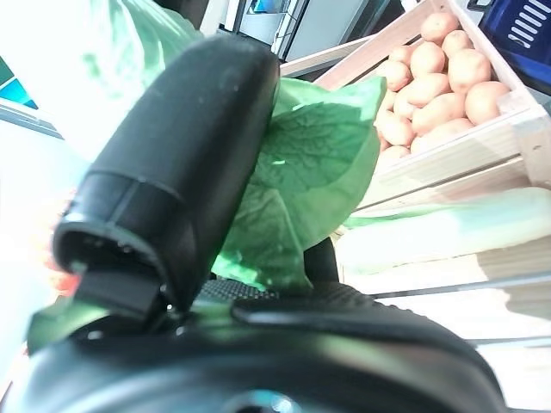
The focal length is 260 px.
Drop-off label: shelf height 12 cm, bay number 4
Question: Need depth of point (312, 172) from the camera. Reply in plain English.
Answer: Measured from the camera, point (312, 172) is 0.090 m away.

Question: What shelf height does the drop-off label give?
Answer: The label gives a shelf height of 12 cm.

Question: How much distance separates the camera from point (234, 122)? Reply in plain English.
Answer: The scene depth at point (234, 122) is 0.060 m.

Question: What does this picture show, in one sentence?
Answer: It shows a close-up of a black gripper among green leaves and other produce in a bright setting.

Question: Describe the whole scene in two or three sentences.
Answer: A black gripper fills the lower part of a brightly lit view, in front of large green leaves. Behind it, a wooden crate of brownish potato-like items sits near a long pale vegetable on a light slatted surface. A blue plastic basket is partly visible in the top right corner.

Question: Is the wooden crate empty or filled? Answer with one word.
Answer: Filled

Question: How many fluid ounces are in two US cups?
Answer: There are 16 US fluid ounces in two US cups.

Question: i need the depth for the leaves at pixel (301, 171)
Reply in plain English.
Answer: The range from the camera to the leaves at pixel (301, 171) is 0.090 m.

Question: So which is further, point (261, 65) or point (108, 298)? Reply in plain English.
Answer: Checking point (261, 65) against point (108, 298), the farther from the camera turns out to be point (261, 65).

